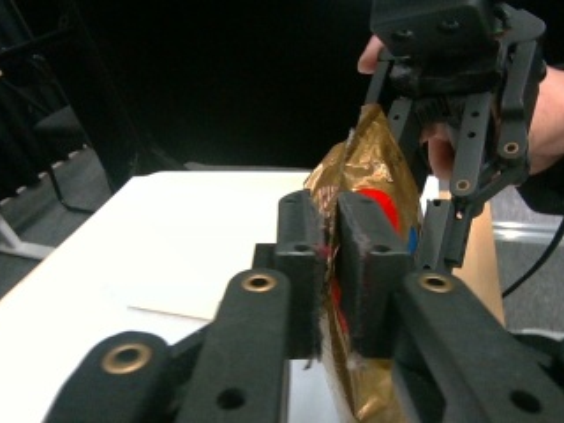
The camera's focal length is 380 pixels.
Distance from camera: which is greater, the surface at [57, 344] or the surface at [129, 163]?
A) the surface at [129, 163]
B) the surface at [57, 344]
A)
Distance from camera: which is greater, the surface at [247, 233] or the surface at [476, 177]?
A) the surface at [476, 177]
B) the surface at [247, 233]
B)
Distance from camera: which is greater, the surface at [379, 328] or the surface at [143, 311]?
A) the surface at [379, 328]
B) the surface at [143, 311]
B)
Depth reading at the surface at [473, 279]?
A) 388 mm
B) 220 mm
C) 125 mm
A)
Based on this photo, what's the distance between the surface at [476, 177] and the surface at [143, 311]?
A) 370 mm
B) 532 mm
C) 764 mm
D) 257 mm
A)
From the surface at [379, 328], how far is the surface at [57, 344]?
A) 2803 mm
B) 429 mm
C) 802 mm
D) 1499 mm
B)
